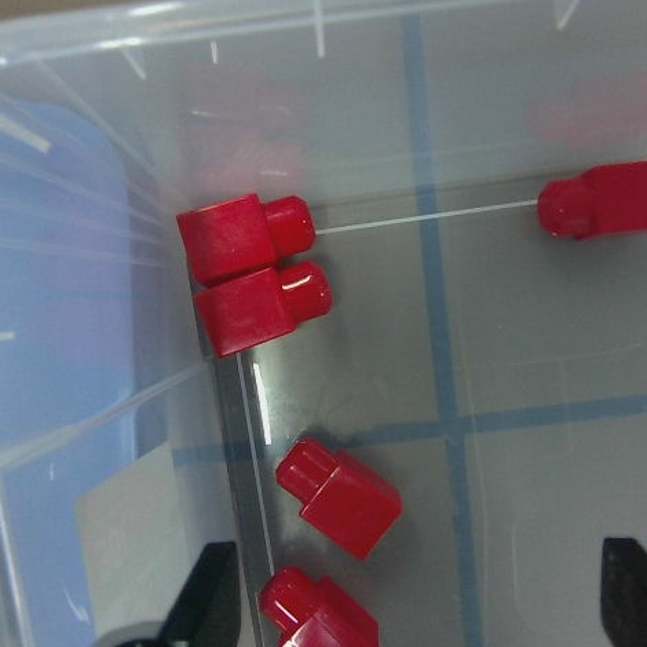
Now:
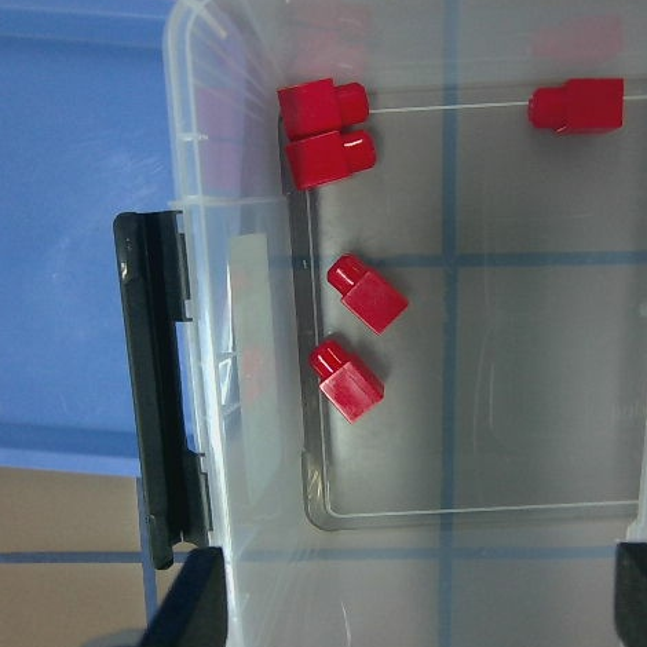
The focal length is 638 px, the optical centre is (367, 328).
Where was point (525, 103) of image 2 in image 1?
[533, 203]
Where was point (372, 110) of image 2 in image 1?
[320, 231]
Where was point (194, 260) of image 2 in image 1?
out of view
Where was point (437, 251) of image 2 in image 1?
[432, 416]
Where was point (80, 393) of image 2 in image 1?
out of view
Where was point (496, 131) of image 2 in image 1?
[496, 243]
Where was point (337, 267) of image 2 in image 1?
[291, 463]
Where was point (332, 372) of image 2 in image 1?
[298, 624]
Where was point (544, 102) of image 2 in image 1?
[560, 199]
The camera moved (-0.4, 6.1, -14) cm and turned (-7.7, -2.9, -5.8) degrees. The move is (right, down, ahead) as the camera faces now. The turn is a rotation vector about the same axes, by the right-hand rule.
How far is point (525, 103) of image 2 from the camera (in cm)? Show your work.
Match in image 1: (533, 203)
Lens distortion: small
With the camera's turn undone = (533, 203) rotated by (7.7, 2.9, 5.8) degrees = (591, 129)
Disparity in x = 591 - 525 = 66 px
Pixels from centre = 591 - 367 = 224 px
Depth = (focal length * move right - pixels from centre * move ahead) / disparity = (638 * (-0.4) - 224 * (-14)) / 66 = (-255.2 - (-3136)) / 66 = 2880.8 / 66 = 43.6 cm
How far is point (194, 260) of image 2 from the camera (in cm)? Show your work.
Match in image 1: out of view, so can't triangulate
Estimated depth ≈ 30.0 cm
